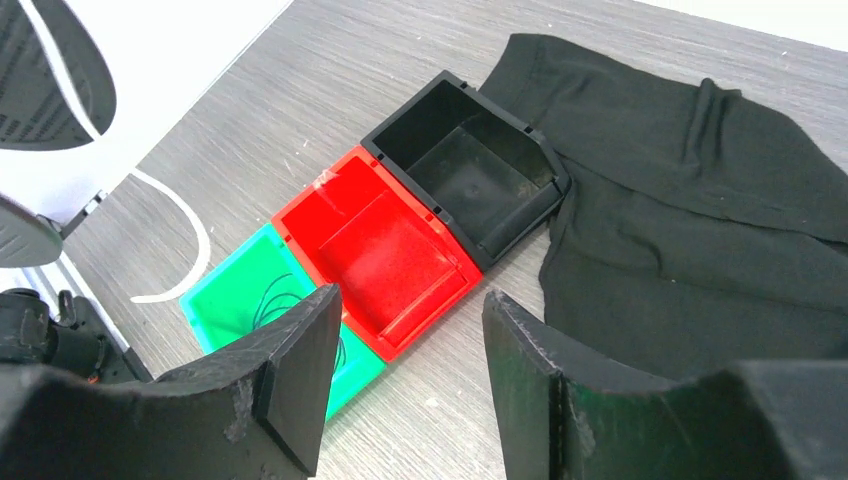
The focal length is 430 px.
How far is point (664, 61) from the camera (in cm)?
47.1
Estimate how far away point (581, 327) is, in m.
0.377
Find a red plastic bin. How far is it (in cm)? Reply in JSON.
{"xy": [369, 242], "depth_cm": 48.4}
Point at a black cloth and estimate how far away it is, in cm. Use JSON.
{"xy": [693, 277], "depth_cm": 34.6}
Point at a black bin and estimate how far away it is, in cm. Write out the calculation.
Pixel: (472, 160)
Opposite edges: (412, 98), (535, 226)
Span in the image = √((535 - 412)² + (226 - 98)²) = 178 px
True span ≈ 18.3 cm
Distance from the camera = focal length × true span / span in the image = 430 × 18.3 / 178 = 44.2 cm
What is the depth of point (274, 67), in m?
0.660
